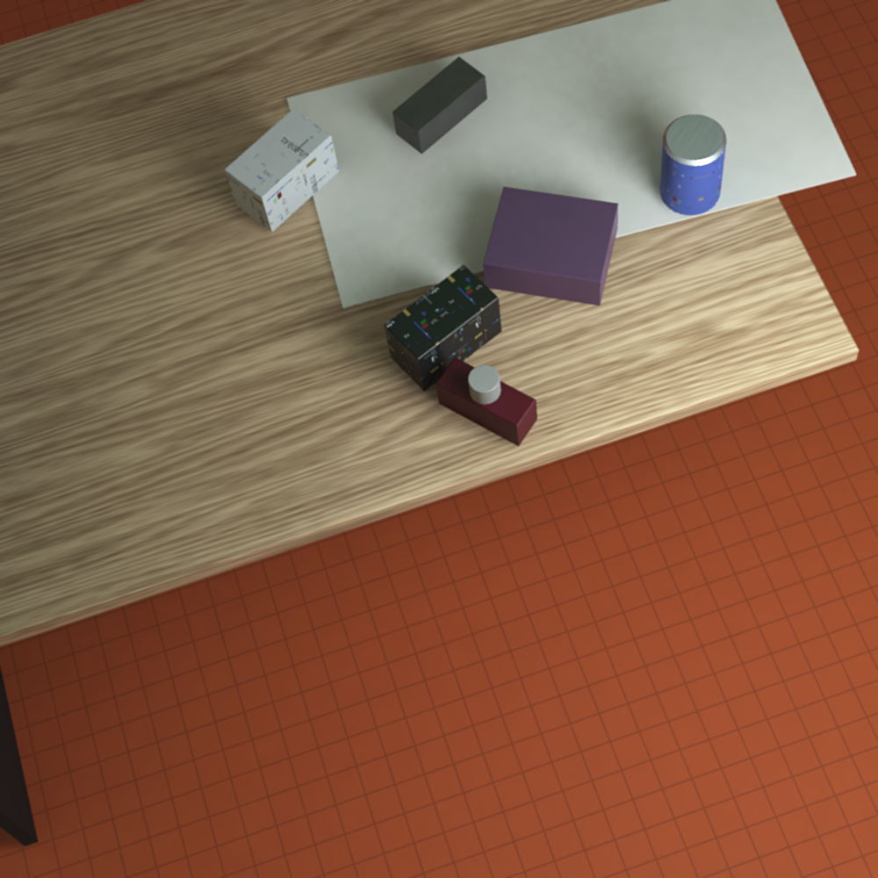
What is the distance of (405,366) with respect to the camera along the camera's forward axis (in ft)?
6.379

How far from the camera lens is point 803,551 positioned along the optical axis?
8.364 feet

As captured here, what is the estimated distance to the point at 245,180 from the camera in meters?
2.014

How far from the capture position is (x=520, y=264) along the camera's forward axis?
1.950 m

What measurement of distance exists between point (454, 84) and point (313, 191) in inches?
8.79

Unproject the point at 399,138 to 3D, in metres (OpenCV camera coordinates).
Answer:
(-0.050, -0.383, 2.116)

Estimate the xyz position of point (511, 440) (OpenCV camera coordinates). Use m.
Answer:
(0.083, 0.002, 1.901)

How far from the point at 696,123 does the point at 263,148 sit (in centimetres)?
52.4

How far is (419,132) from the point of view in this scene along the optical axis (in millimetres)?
2062

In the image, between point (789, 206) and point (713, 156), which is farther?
point (789, 206)

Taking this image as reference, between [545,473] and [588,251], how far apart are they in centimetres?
74.7

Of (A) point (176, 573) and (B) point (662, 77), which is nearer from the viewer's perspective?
(A) point (176, 573)

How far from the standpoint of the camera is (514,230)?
1.973 m

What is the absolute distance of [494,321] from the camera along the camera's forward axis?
6.381ft

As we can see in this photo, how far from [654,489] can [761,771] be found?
1.551ft

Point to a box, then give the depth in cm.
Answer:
[443, 327], 189.6 cm

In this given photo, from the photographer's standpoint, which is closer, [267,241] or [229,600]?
[267,241]

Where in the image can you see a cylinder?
(484, 384)

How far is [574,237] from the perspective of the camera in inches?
77.22
